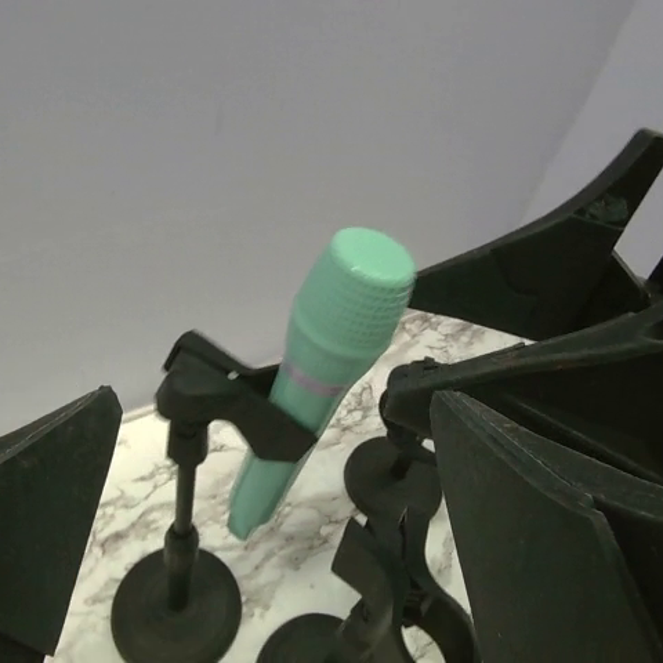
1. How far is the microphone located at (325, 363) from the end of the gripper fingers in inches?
I estimate 3.2 inches.
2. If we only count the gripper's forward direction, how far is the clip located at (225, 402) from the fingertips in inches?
About 2.3 inches along the axis.
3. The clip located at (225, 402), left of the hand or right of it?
Easy: left.
